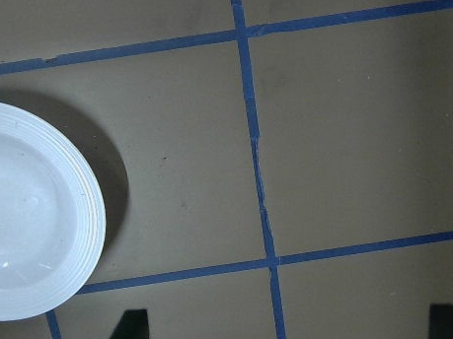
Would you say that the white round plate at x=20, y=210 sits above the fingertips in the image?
Yes.
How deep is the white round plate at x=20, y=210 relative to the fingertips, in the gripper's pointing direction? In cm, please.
29.9 centimeters.
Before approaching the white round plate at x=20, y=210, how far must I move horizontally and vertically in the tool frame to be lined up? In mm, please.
Left: 246 millimeters / down: 35 millimeters.
